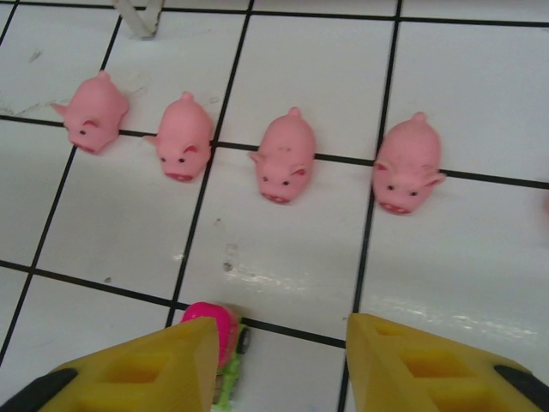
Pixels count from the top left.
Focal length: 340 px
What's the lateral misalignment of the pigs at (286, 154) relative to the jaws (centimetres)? right 0.4 cm
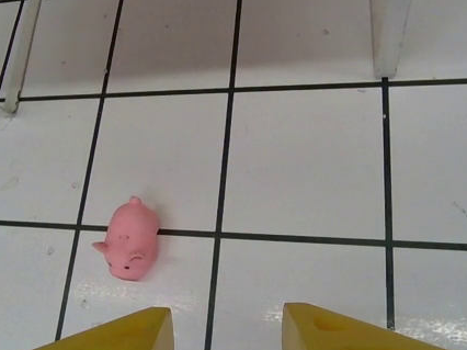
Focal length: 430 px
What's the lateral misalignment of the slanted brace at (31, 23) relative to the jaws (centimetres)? left 16.2 cm
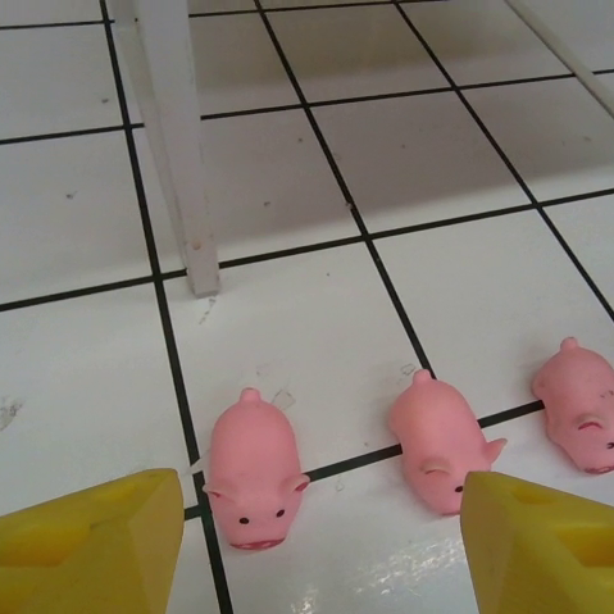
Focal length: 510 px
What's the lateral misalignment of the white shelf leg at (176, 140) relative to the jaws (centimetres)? left 4.2 cm
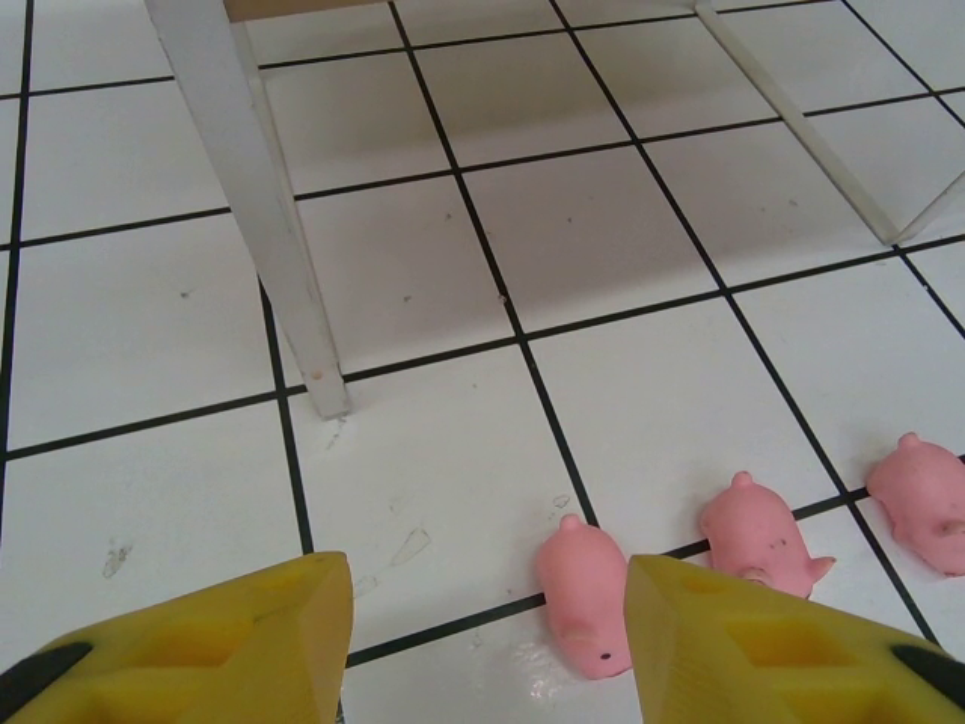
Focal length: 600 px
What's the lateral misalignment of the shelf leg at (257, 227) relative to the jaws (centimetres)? left 5.3 cm
